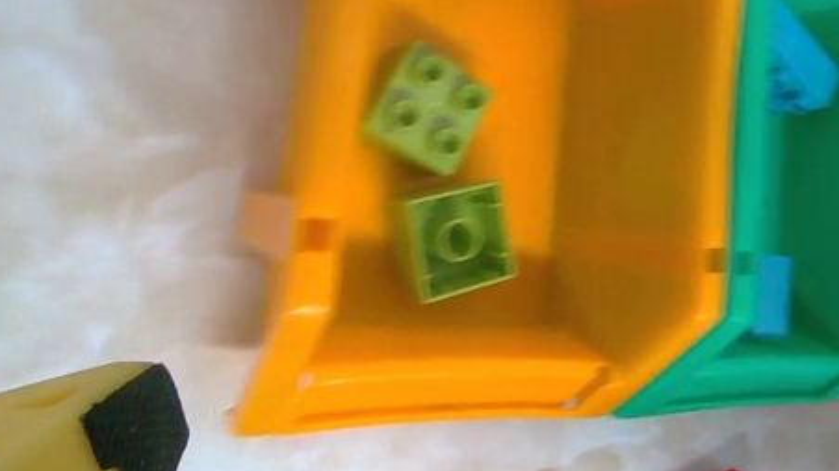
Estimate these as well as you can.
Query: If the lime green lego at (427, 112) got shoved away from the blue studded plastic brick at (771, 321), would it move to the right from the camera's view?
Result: no
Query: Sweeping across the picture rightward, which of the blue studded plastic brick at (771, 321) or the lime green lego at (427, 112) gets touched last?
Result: the blue studded plastic brick
